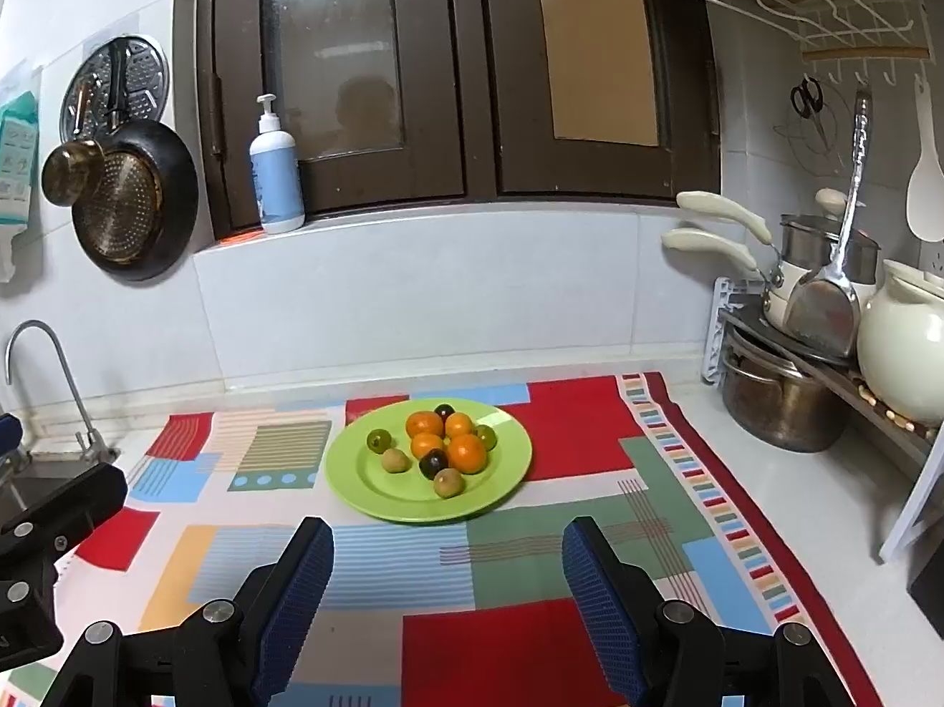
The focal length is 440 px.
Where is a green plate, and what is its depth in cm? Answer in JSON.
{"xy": [403, 499], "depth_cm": 42.1}
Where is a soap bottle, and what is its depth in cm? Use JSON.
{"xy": [271, 149], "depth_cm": 43.6}
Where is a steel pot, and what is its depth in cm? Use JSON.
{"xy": [781, 405], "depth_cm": 41.3}
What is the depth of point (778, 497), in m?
0.363
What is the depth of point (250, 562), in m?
0.357
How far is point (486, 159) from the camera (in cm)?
51.5
